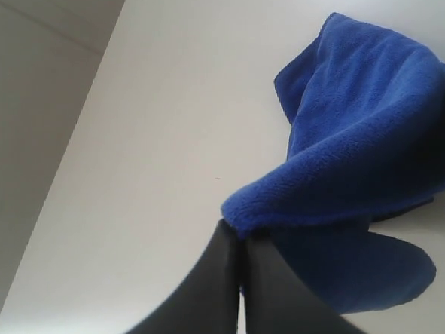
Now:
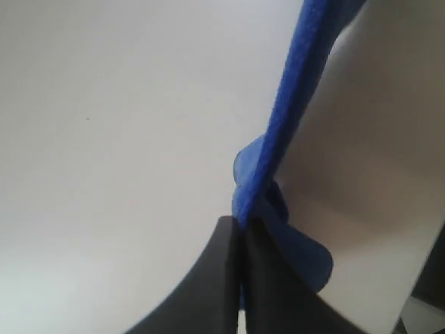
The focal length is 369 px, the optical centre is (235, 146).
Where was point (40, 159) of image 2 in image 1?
[171, 238]
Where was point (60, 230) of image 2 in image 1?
hidden
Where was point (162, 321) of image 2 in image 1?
on the gripper
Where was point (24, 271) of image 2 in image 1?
out of view
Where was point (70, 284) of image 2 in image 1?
out of view
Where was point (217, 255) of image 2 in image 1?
on the gripper
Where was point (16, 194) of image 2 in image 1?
[153, 276]
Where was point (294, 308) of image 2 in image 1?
on the gripper
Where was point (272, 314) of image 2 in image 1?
on the gripper
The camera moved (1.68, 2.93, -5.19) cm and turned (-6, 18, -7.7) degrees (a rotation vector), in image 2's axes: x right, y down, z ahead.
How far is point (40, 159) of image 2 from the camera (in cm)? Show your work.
In image 1: (171, 238)
Lens distortion: small
Corrected for the turn = (171, 238) rotated by (6, -18, 7.7) degrees = (32, 187)
Shift in y = 187 - 159 = 28 px
Pixels from centre = 187 - 146 = 41 px
Depth = (focal length * move down - pixels from centre * move ahead) / shift = (369 * 2.93 - 41 * (-5.19)) / 28 = (1081.17 - (-212.79)) / 28 = 1293.96 / 28 = 46.2 cm
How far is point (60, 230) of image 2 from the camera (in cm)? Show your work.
In image 1: hidden, so can't triangulate
Depth ~ 43.2 cm
